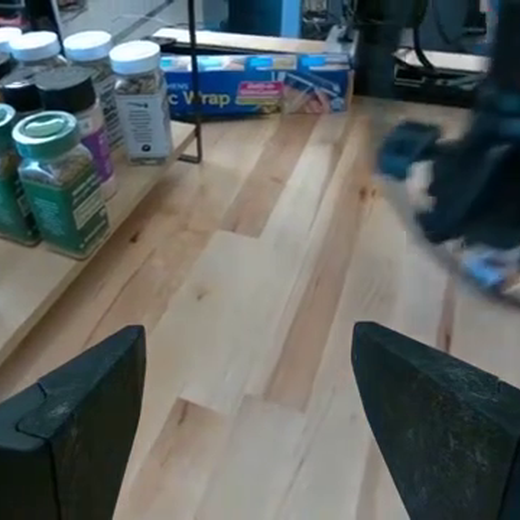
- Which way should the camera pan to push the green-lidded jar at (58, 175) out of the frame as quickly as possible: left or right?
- right
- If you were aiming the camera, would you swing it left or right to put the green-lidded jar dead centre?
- left
